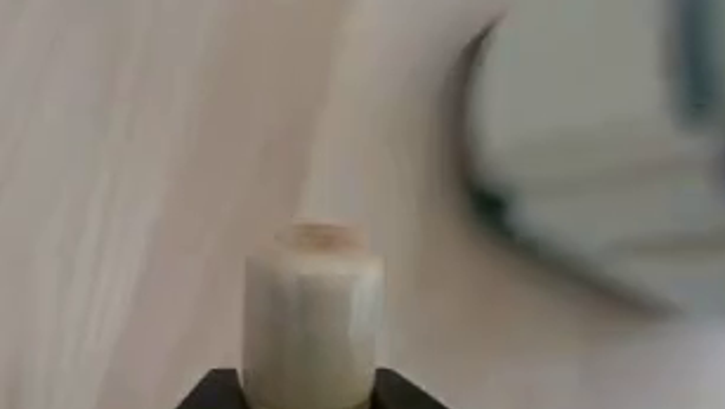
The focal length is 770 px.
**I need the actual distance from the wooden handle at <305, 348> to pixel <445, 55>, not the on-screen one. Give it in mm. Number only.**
238

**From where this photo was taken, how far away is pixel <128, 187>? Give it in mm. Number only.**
226

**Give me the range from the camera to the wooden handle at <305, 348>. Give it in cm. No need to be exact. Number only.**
9

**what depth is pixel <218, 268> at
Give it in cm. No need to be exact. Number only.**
24

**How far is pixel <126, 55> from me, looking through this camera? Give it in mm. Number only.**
234

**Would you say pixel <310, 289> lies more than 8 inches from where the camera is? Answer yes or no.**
No.

